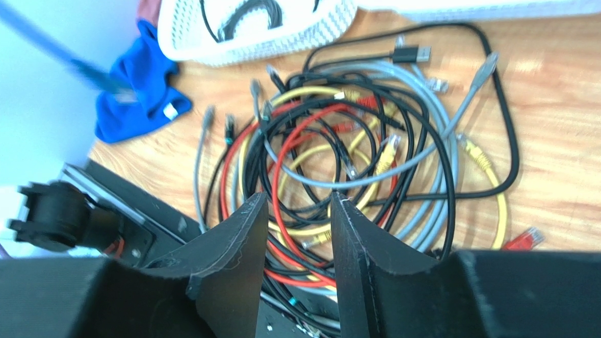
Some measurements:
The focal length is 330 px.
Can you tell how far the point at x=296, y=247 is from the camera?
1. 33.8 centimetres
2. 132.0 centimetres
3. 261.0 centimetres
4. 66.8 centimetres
1.

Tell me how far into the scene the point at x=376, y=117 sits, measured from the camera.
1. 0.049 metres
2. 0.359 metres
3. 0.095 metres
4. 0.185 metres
2.

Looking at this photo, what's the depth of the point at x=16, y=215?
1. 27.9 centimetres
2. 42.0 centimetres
2.

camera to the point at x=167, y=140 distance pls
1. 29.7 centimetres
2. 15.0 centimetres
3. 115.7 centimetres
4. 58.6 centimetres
4.

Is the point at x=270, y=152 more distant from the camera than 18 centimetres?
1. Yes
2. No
1.

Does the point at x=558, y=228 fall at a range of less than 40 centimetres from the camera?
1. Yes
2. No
1.

